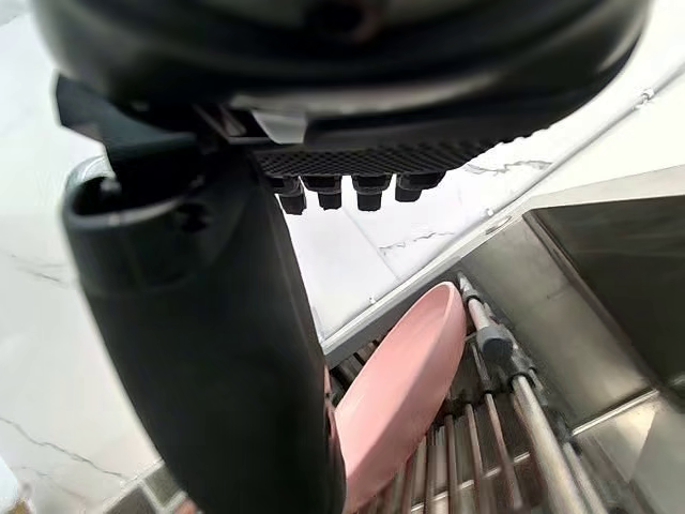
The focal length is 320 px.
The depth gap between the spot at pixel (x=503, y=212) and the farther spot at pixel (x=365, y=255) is 0.064 m.
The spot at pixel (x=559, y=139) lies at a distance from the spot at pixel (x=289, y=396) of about 0.481 m.
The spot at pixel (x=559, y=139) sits 0.409 m from the camera.
